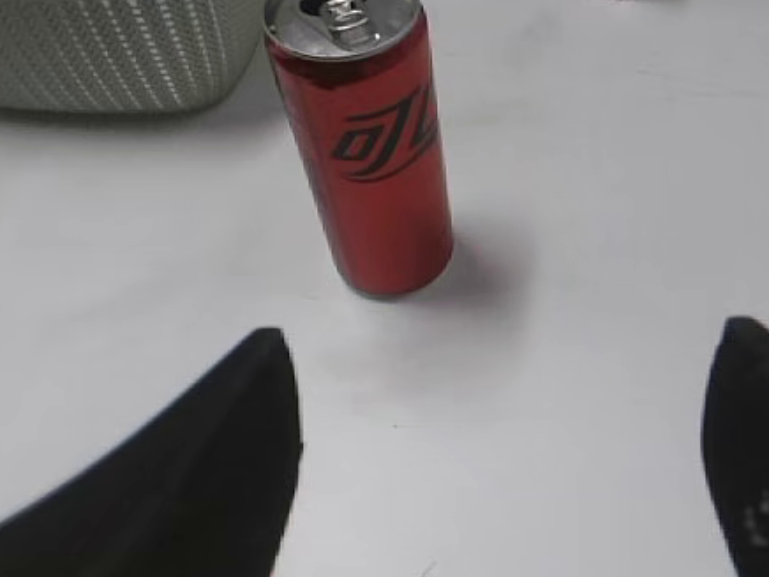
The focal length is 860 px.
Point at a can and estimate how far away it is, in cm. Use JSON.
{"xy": [346, 20], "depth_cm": 28.6}
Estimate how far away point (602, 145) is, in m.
0.436
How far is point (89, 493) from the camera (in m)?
0.078
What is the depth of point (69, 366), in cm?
36.9
